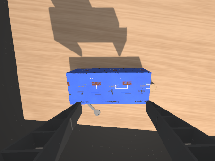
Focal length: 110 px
**Question:** Relative to the camera, is the cylinder seen at [152, 86] nearer than the key seen at [95, 110]?
**Answer:** yes

**Question:** Say the depth of pixel [120, 75]. A rough figure will do.
**Answer:** About 24 cm.

**Question:** What's the distance from my viewpoint to the box seen at [109, 86]? A rough figure will do.
**Answer:** Approximately 25 cm.

**Question:** Say how far the key seen at [95, 110] is from the box seen at [109, 86]. A rough figure will do.
**Answer:** They're about 14 cm apart.

**Question:** Say whether pixel [44, 111] is located less than 15 cm from the camera that shot this.
**Answer:** no

**Question:** Which one is less deep in the scene, pixel [139, 0] or pixel [11, 101]?
**Answer:** That would be pixel [139, 0].

